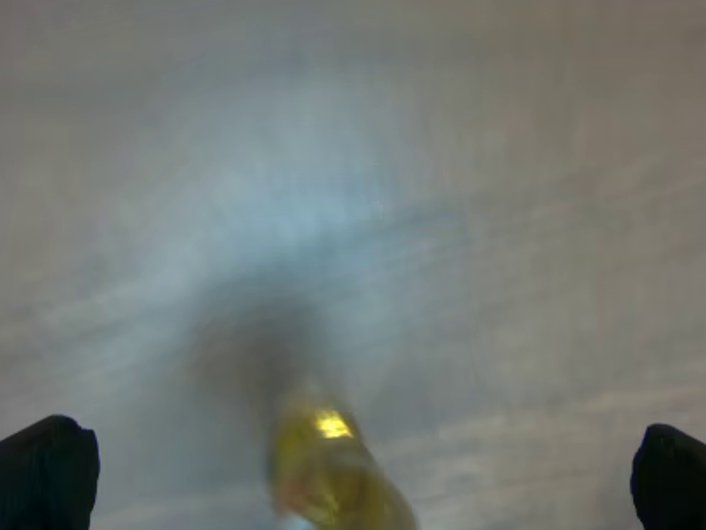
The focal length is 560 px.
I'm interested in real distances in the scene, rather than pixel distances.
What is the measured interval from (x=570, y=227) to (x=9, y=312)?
0.972 ft

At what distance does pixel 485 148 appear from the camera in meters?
0.31

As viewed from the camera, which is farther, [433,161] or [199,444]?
[433,161]

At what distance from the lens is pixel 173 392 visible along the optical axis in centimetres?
28.1

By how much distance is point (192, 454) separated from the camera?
280mm

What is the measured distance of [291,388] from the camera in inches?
11.38

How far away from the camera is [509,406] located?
0.30m

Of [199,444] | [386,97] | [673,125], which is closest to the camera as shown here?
[199,444]

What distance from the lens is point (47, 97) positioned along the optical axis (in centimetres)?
28.1

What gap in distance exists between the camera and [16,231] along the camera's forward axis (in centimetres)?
27.5

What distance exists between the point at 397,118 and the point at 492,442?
18.2 cm

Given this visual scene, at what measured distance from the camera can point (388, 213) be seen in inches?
11.90

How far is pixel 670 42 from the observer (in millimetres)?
334

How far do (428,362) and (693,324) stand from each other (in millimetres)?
161

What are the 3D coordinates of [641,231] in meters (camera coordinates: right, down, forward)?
(0.167, -0.020, 0.323)

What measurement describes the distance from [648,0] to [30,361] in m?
0.40

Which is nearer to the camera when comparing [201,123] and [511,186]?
[201,123]

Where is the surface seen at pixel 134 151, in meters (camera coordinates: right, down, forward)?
(-0.111, -0.058, 0.286)

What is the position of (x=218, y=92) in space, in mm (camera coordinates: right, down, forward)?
(-70, -91, 294)

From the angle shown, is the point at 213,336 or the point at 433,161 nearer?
the point at 213,336

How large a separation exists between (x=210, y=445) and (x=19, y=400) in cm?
9.3

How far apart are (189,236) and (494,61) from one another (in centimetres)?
19.5

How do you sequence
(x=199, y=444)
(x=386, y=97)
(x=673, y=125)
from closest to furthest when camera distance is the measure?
(x=199, y=444) → (x=386, y=97) → (x=673, y=125)
